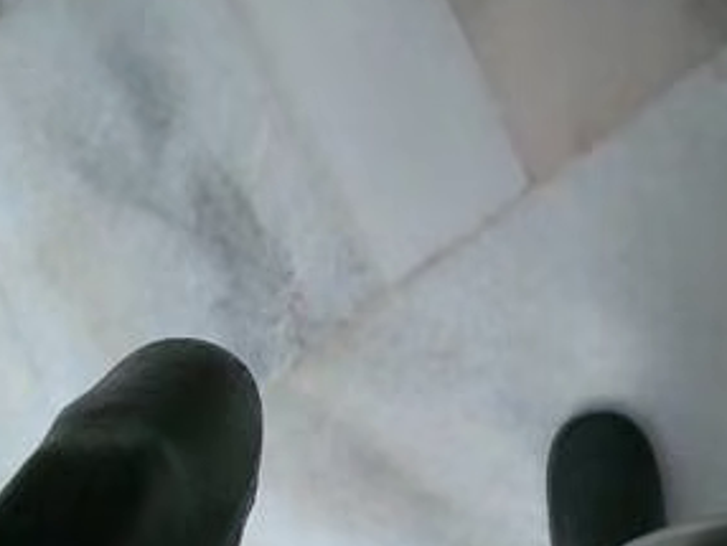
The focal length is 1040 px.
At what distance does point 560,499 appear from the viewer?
0.61 meters

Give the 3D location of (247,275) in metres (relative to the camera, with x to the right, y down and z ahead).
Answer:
(-0.070, 0.002, 0.672)

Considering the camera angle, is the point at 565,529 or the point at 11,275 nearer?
the point at 565,529

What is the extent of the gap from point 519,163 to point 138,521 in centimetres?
58.7

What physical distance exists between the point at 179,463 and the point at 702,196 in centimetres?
58.9

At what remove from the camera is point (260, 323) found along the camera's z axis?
2.196 feet

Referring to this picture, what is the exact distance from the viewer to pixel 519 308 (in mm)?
641

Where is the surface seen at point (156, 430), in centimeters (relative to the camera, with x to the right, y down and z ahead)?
(-1.6, 1.2, 8.3)

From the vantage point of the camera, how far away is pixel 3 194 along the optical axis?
699 millimetres

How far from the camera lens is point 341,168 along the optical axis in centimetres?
66.3

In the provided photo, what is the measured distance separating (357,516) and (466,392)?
105 mm

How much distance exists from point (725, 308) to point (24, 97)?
45.7 cm

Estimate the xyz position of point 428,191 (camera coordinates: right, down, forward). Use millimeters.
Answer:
(41, -50, 653)

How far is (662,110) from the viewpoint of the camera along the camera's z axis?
630 millimetres

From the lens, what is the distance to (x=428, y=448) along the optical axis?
648mm

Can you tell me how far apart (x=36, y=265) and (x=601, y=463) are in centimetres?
37.4

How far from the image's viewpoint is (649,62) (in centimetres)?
63.2

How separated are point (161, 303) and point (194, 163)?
90mm

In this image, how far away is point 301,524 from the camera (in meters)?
0.66
